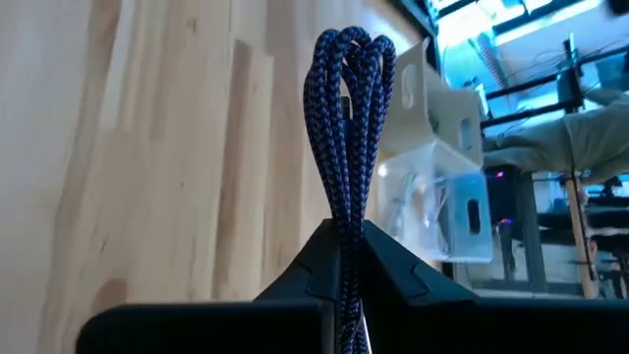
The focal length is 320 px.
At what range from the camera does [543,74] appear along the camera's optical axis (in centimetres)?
319.0

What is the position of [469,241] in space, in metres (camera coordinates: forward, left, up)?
(0.489, -0.229, -0.099)

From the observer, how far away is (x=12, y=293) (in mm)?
156

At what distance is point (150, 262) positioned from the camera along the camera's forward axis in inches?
8.00

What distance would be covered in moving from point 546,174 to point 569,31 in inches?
83.93

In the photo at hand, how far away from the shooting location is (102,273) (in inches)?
7.22

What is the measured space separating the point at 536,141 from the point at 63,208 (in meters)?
2.816

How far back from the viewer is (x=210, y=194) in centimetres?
24.1

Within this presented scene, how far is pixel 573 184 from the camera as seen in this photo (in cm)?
225.9

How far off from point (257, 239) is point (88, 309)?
0.121m

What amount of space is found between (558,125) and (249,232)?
2.749m

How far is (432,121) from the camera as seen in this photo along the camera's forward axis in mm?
552

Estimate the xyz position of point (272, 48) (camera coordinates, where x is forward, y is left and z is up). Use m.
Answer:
(0.313, 0.047, 0.127)

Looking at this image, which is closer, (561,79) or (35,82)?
(35,82)

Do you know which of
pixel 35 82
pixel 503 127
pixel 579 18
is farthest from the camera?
pixel 579 18

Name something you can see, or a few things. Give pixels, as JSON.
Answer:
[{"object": "coiled blue braided USB cable", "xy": [350, 68]}]

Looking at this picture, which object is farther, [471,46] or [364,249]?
[471,46]

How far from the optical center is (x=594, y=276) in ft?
6.828
